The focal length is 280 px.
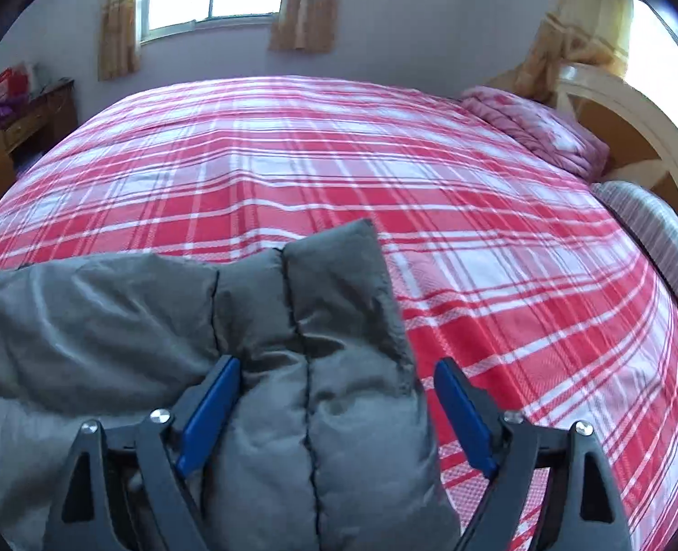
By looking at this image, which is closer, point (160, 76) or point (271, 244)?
point (271, 244)

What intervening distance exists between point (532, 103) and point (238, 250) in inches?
46.67

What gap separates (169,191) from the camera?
23.7 cm

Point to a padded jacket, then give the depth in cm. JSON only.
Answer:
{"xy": [263, 339], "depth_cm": 11.1}

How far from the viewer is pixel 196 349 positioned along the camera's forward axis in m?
0.11

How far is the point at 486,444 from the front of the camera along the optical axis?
0.06 meters

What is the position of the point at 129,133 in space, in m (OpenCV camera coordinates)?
(-0.395, -0.275, 0.365)

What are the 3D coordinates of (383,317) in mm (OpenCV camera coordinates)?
(18, 17, 109)

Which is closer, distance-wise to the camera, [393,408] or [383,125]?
[393,408]

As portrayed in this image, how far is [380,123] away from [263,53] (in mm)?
1528

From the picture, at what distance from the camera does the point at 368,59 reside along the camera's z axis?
4.803 feet

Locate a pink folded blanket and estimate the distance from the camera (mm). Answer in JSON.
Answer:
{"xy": [540, 125], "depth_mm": 633}

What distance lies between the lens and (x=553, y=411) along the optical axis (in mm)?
128

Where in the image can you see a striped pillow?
(663, 239)

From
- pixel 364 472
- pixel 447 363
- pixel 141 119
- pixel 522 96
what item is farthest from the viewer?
pixel 522 96

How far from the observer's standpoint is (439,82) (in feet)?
5.31

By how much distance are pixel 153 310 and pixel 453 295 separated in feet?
0.61

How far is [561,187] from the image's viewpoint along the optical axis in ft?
1.56

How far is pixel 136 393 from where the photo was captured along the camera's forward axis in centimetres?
8.5

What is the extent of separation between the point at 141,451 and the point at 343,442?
0.207ft

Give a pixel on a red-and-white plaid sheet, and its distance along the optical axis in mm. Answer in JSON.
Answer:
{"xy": [458, 193], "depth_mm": 302}

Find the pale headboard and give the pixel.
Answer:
(640, 121)
